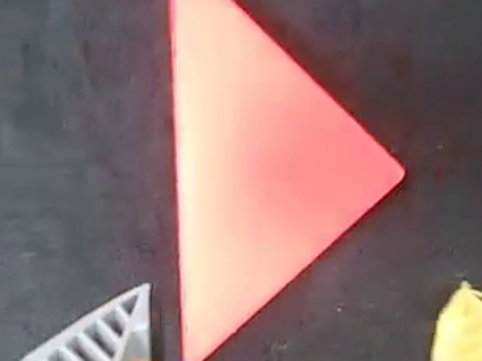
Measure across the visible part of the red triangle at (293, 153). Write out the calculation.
True size ≈ 4.6 cm
Endpoints: (176, 158), (384, 150)
Size in the image = √((384 - 176)² + (158 - 150)²) = 208 px
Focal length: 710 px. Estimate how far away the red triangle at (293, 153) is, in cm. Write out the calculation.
Distance = focal length · true size / size in the image = 710 · 4.6 / 208 = 15.7 cm
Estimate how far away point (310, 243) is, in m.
0.16
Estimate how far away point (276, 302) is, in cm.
16.8
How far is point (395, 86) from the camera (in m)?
0.15
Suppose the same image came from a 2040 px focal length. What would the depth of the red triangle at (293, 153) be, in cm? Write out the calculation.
Distance = focal length · true size / size in the image = 2040 · 4.6 / 208 = 45.1 cm
